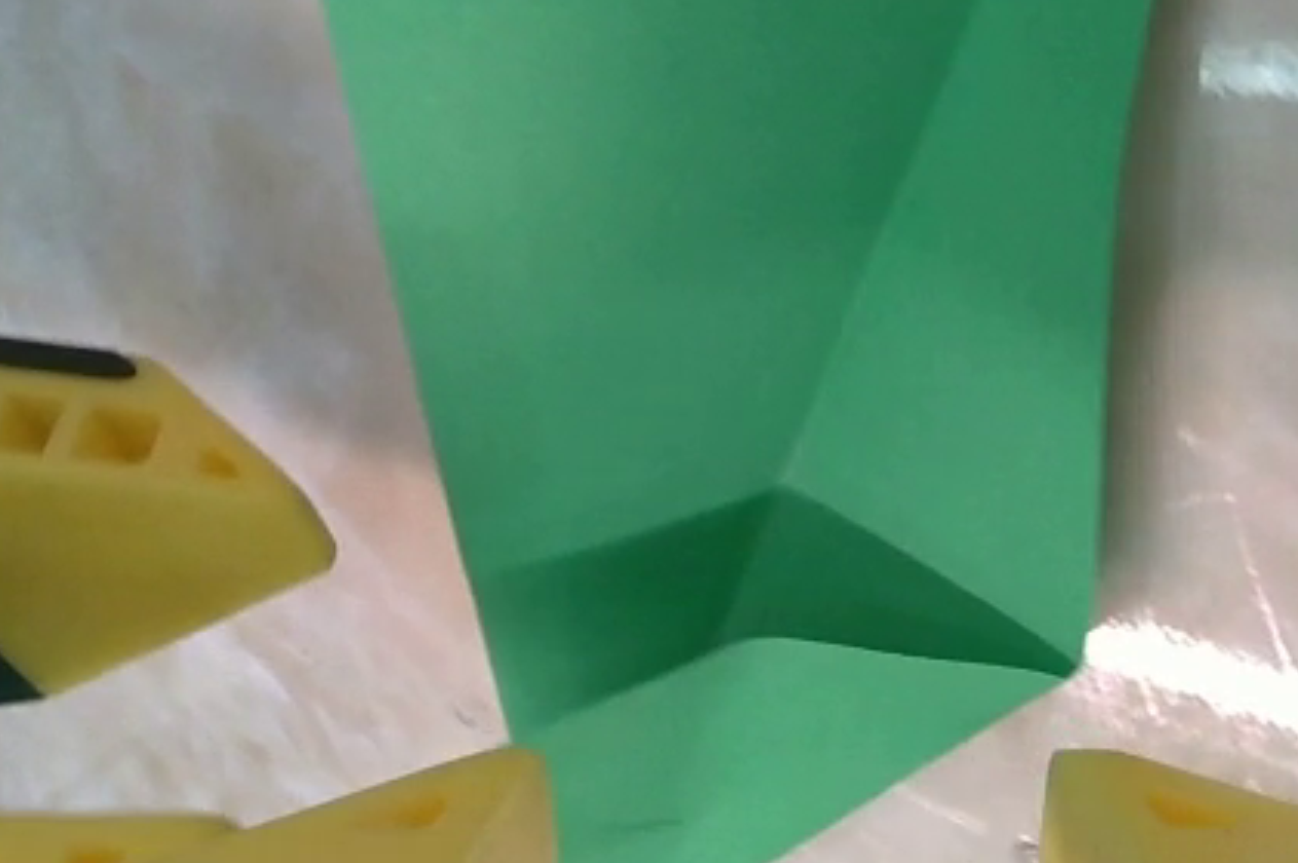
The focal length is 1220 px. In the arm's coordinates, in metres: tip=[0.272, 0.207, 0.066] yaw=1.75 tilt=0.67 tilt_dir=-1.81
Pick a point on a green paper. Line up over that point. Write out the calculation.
Green paper: at (787, 503)
Going straight down, the gripper lands at: (1088, 578)
Offset right in the picture: about -0.040 m
Offset up in the picture: about 0.001 m
Picture right, in the arm's axes = (cos(yaw), sin(yaw)) = (cos(1.75), sin(1.75)) = (-0.178, 0.984)
Picture up, in the arm's axes = (-sin(yaw), cos(yaw)) = (-0.984, -0.178)
Move = offset right * picture right + offset up * picture up = -0.040 * (-0.178, 0.984) + 0.001 * (-0.984, -0.178) = (0.006, -0.040) m
Goal = tip + move = (0.272, 0.207) + (0.006, -0.040) = (0.278, 0.167) m
Distance to move = sqrt(0.006^2 + (-0.040)^2) = 0.040 m
Lined up before the move (within 0.02 m)? 0.040 >= 0.02, so no
